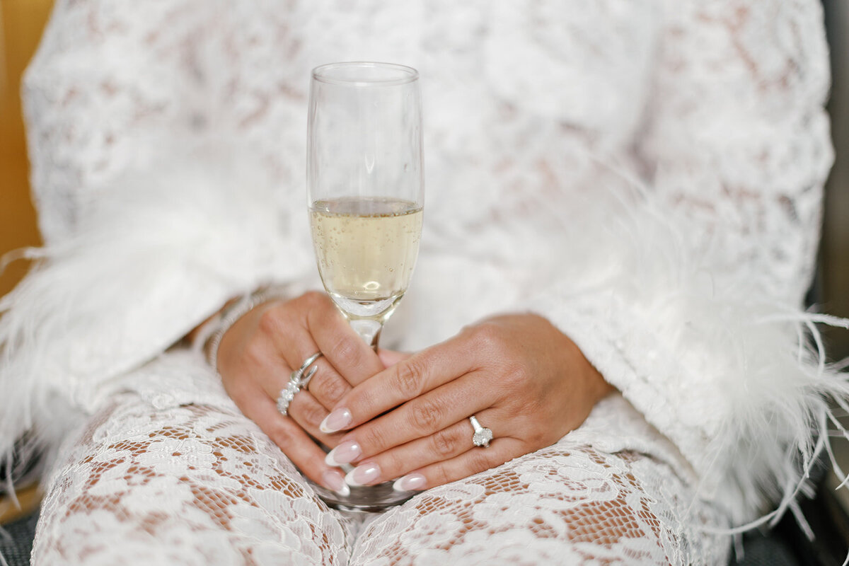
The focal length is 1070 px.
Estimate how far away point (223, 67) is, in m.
0.722
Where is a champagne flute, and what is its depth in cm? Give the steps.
Position in the image: (364, 204)
Endpoints: (364, 62), (368, 510)
Size in the image = sqrt((368 - 364)^2 + (510 - 62)^2) = 448 px
Actual size ≈ 21.0 cm
Distance = focal length * actual size / size in the image = 1070 * 21.0 / 448 = 50.2 cm
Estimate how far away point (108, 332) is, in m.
0.615
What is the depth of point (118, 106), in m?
0.707
